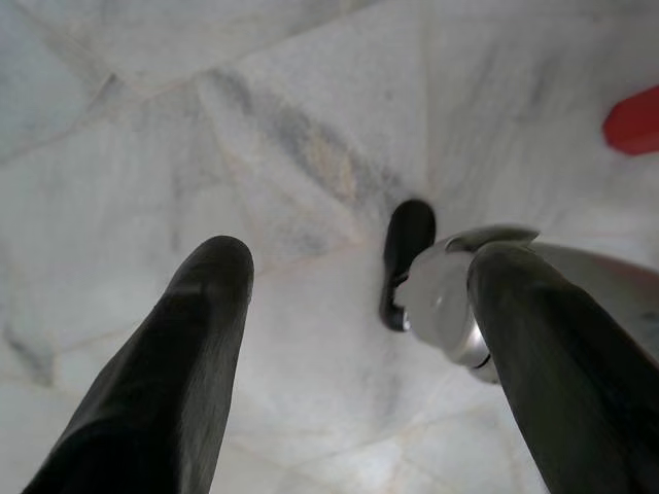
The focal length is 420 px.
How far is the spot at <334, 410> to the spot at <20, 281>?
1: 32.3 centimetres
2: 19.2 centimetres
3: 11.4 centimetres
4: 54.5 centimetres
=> 4
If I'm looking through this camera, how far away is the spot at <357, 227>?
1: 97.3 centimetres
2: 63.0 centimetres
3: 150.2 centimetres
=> 2
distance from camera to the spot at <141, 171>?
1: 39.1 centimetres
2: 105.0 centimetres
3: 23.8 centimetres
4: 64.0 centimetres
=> 4
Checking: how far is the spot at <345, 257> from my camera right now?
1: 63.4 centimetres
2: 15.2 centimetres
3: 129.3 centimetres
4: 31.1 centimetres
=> 1
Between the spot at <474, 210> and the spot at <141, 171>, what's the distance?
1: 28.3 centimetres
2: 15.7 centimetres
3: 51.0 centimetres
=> 3
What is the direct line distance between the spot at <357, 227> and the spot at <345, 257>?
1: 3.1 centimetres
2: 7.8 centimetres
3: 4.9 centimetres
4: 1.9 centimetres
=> 3
